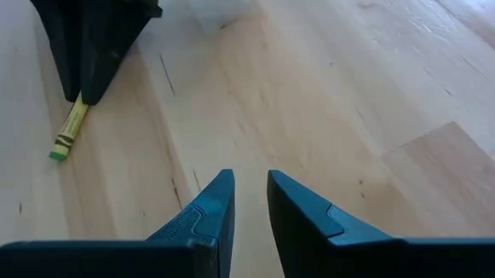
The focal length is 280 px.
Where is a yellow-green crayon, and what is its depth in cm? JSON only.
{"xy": [71, 125], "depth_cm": 17.5}
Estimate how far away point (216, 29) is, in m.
0.190
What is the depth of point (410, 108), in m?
0.142
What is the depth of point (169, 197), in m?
0.148
